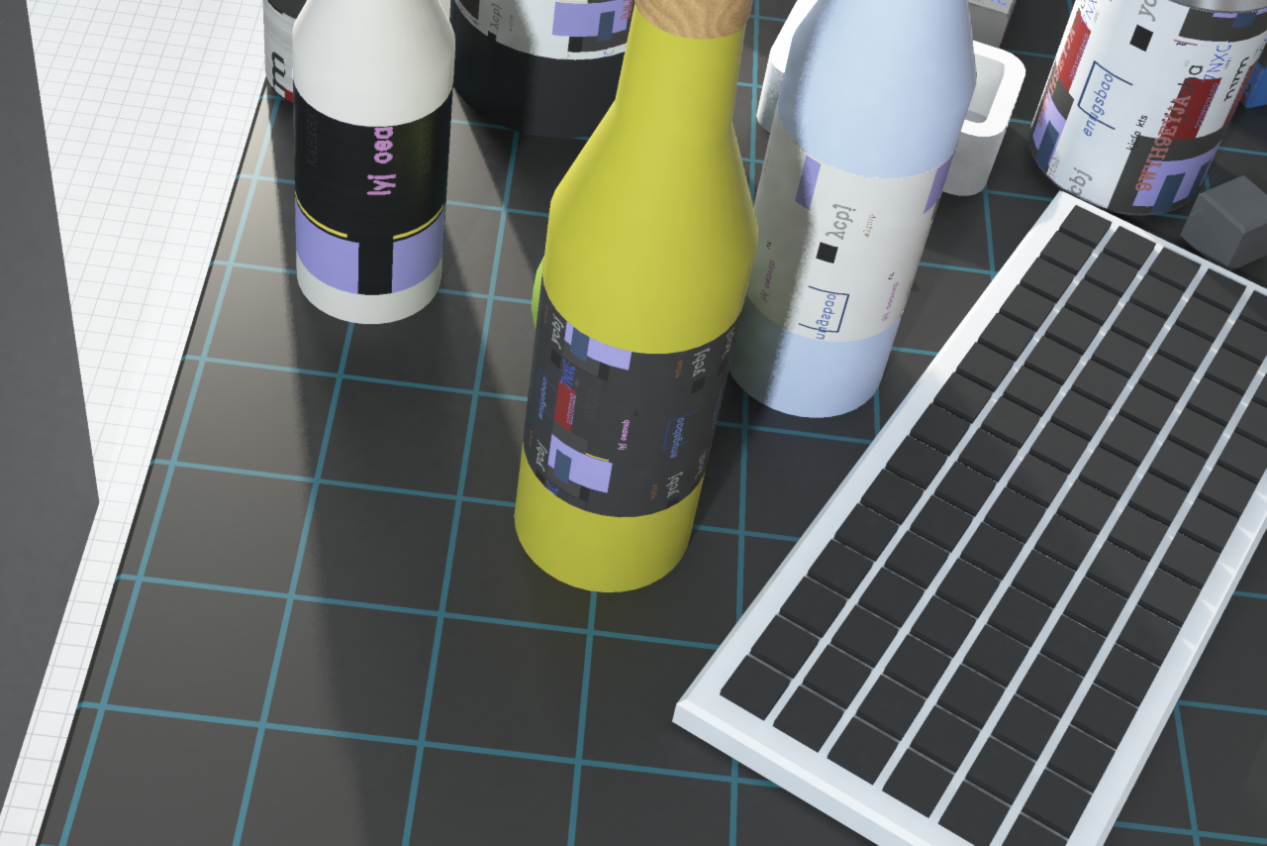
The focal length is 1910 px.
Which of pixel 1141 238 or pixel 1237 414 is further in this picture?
pixel 1141 238

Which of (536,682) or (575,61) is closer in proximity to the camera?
(536,682)

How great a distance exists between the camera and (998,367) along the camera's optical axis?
69.2 cm

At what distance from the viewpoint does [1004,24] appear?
0.817 metres

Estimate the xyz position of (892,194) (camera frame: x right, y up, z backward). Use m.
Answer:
(0.082, 0.073, -0.608)

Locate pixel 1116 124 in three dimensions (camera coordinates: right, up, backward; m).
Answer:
(0.189, 0.117, -0.747)

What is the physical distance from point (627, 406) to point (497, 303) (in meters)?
0.162

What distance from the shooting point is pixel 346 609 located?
2.000ft

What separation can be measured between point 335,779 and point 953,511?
0.224 m

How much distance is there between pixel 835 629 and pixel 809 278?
0.387 feet

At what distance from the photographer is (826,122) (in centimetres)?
59.3

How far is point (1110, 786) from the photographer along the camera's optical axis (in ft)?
1.914

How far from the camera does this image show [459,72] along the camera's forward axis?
774mm

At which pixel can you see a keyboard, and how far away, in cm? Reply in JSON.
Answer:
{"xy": [1016, 556], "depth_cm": 63.5}

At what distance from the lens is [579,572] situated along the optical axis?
2.033 feet

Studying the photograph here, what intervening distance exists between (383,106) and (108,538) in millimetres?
1109

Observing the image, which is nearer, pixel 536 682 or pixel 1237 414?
pixel 536 682

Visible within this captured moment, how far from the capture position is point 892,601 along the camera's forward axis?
61.6cm
